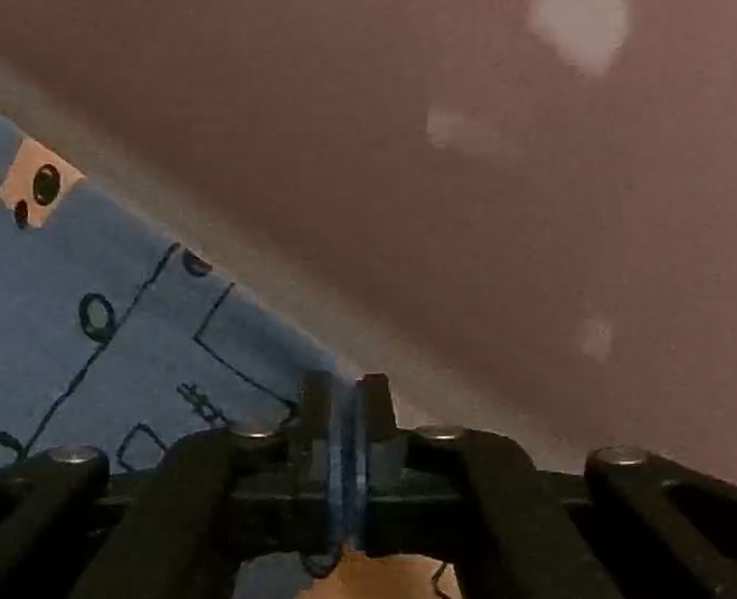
Given point 36,20 and point 418,197, the farther one from the lens is point 36,20.
Given point 356,2 and point 256,231, the farther one from the lens is point 256,231.
Measured from the camera, point 248,257 is 0.30 m away.
In camera coordinates, point 304,104 has a depth of 0.29 m.
Taking depth into account, point 418,197 and point 356,2 are 0.07 m apart.
Measured from the camera, point 320,279 is 0.30 m away.
